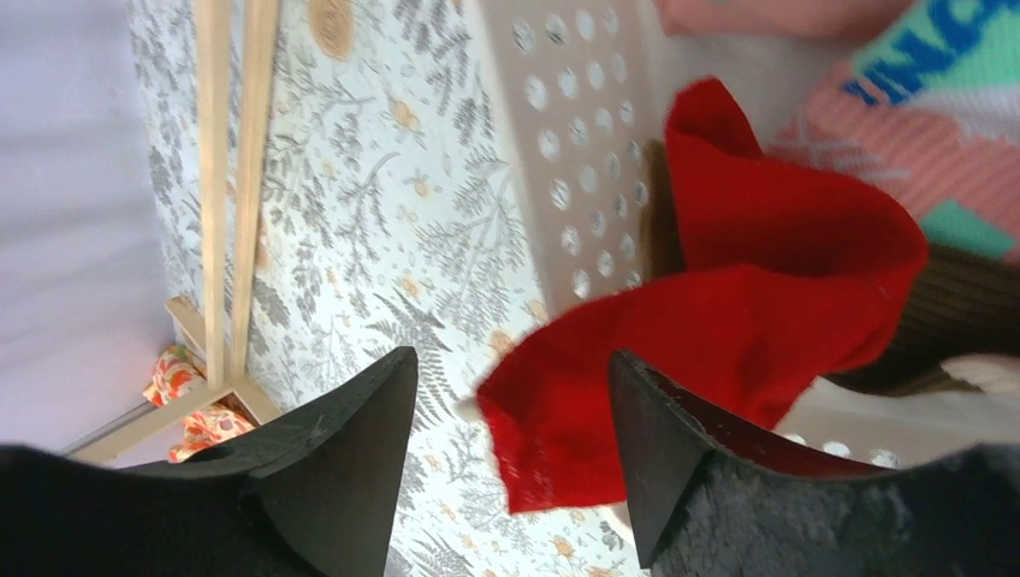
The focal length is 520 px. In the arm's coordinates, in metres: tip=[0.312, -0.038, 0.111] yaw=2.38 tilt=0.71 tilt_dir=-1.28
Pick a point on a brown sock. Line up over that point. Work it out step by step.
Brown sock: at (956, 311)
Going straight down, the gripper lands at: (514, 356)
Offset right in the picture ≈ 0.100 m
Offset up in the picture ≈ 0.007 m
Picture right, in the arm's axes = (cos(yaw), sin(yaw)) = (cos(2.38), sin(2.38)) = (-0.724, 0.690)
Picture up, in the arm's axes = (-sin(yaw), cos(yaw)) = (-0.690, -0.724)
Move = offset right · picture right + offset up · picture up = 0.100 · (-0.724, 0.690) + 0.007 · (-0.690, -0.724) = (-0.077, 0.064) m
Goal = tip + move = (0.312, -0.038) + (-0.077, 0.064) = (0.235, 0.026) m
Distance to move = √((-0.077)² + 0.064²) = 0.100 m
Lined up before the move (within 0.02 m)? 0.100 ≥ 0.02, so no
